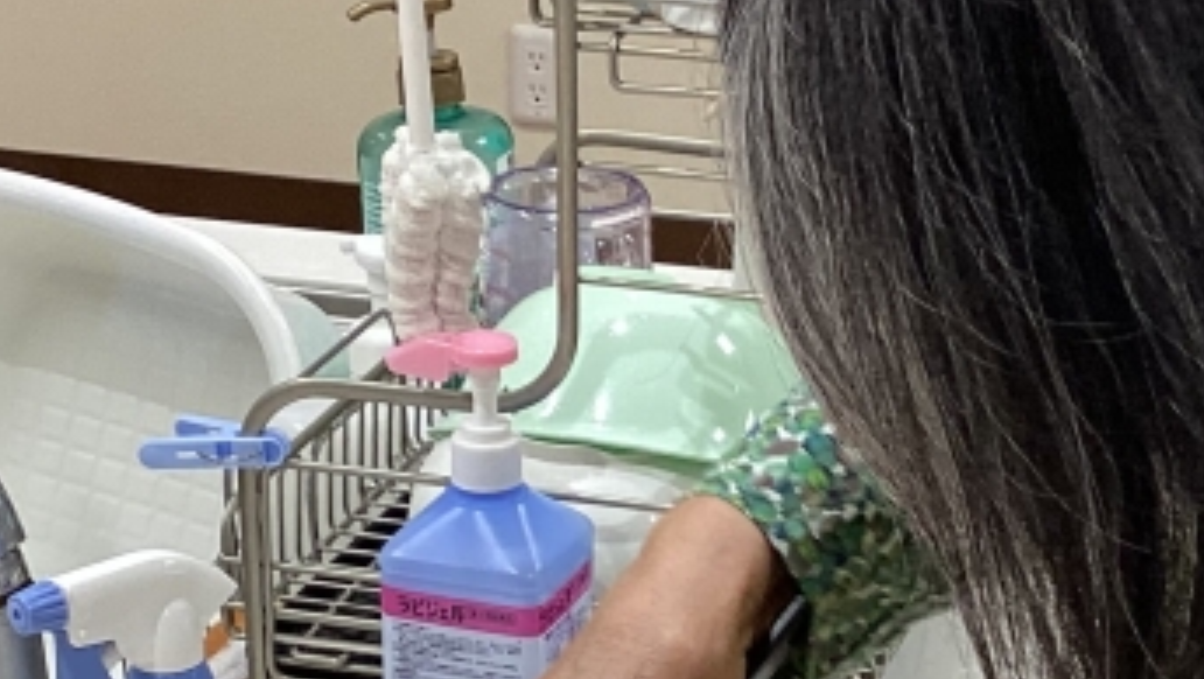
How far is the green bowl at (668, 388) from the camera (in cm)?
127.2
